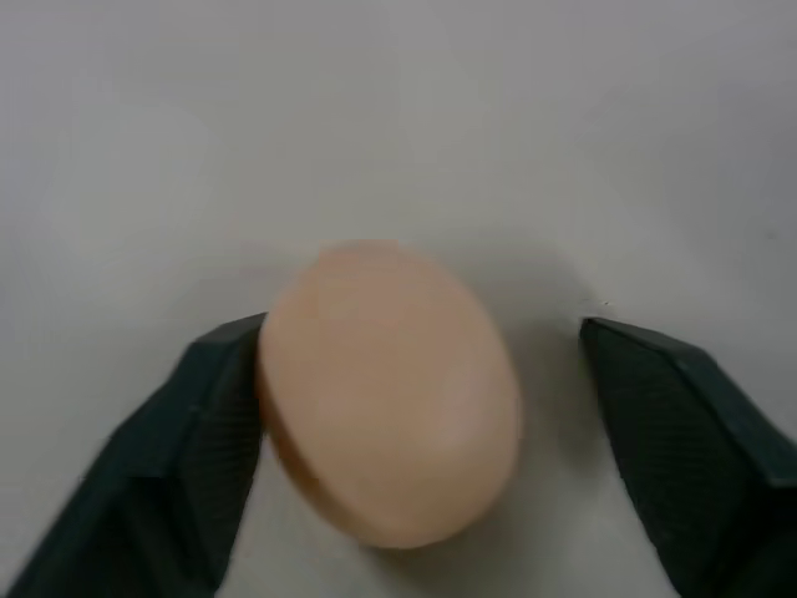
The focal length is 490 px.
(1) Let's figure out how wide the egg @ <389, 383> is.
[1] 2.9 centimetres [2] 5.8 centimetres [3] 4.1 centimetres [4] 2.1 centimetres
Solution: [3] 4.1 centimetres
